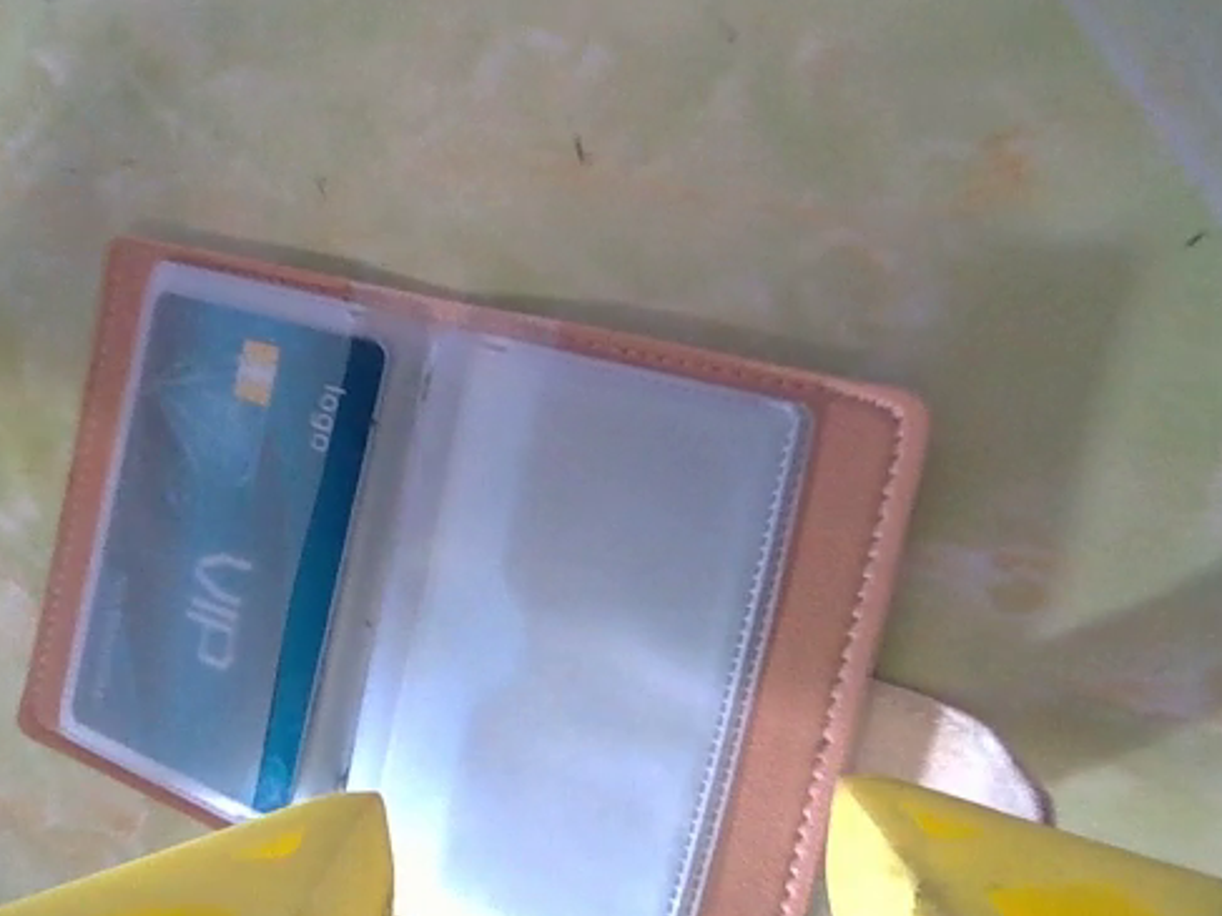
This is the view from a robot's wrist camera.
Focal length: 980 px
Give me the signed offset of the tan wallet from the camera along each of the axes x right, y down, z forward, in meters.
Answer:
(0.003, 0.016, 0.153)
In the camera's frame, with x right, y down, z forward, what is the (x, y, z) position of the blue credit card in meters?
Answer:
(-0.065, 0.005, 0.182)
